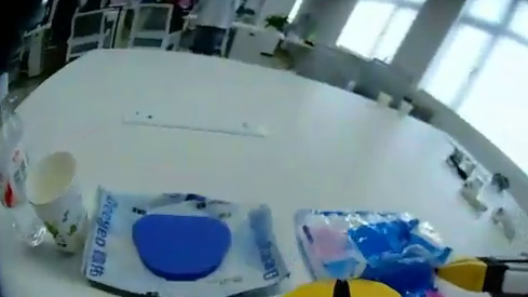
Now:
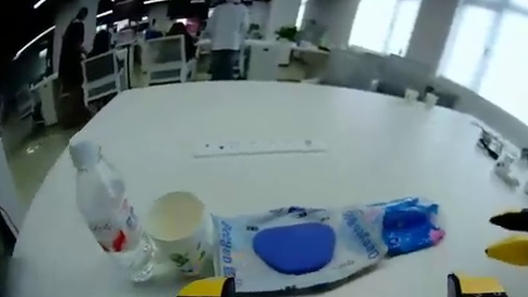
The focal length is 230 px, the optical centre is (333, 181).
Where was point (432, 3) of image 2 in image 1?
[429, 17]
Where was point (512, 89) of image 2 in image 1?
[493, 113]
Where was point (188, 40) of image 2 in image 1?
[176, 11]
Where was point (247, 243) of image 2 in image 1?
[127, 227]
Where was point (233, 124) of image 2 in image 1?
[175, 95]
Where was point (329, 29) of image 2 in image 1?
[320, 26]
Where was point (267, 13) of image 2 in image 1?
[263, 0]
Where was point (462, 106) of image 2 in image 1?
[438, 121]
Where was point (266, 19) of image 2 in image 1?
[261, 6]
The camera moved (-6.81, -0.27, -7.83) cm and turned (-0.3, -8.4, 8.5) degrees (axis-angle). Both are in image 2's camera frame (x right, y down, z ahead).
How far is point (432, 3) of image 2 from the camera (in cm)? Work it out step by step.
Same point in image 1: (429, 17)
Lens distortion: too large to triangulate
Depth ≈ 216.8 cm
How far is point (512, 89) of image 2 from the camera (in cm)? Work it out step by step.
Same point in image 1: (493, 113)
Lens distortion: too large to triangulate
Depth ≈ 160.4 cm
